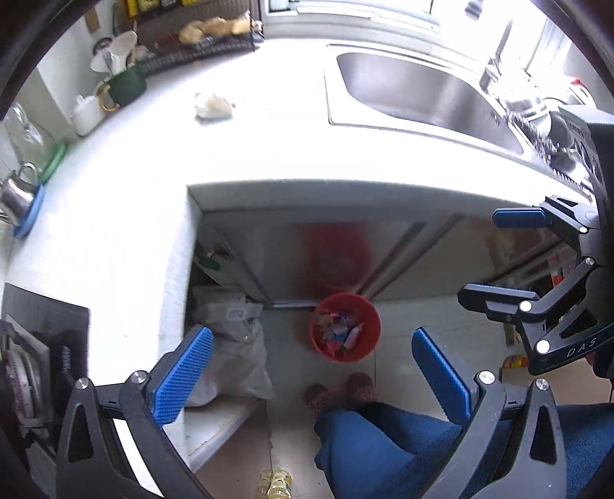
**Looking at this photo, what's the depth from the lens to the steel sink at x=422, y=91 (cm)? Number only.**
46.2

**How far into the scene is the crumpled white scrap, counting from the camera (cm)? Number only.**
23.6

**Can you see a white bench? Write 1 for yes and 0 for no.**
1

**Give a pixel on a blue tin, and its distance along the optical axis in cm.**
Not in view

